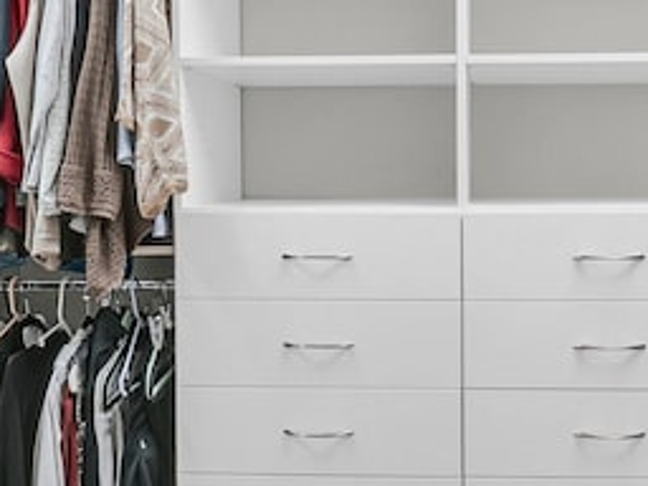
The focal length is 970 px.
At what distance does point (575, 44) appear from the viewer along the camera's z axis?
220cm

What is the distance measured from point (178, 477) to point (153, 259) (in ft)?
2.04

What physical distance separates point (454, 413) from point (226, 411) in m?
0.44

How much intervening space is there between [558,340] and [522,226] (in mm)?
229

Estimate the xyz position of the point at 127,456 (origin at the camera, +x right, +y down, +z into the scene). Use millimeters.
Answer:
(-380, 422, 2010)

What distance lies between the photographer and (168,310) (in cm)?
223

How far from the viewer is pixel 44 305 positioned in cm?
244

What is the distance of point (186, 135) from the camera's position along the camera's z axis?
1926 mm

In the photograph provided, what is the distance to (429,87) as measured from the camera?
7.49 ft

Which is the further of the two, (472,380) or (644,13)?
(644,13)

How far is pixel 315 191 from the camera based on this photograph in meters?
2.34

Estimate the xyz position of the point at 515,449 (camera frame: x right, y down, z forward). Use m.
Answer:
(0.37, 0.40, 1.84)

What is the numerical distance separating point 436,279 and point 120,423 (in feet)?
2.31

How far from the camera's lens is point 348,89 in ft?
7.58

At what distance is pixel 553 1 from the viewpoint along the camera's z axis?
221 centimetres

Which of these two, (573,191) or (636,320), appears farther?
(573,191)

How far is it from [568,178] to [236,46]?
841 millimetres

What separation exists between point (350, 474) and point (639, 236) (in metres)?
0.72

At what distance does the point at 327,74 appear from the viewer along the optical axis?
2.07 metres

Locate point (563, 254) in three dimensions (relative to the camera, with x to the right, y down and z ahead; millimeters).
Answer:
(455, 22, 1796)
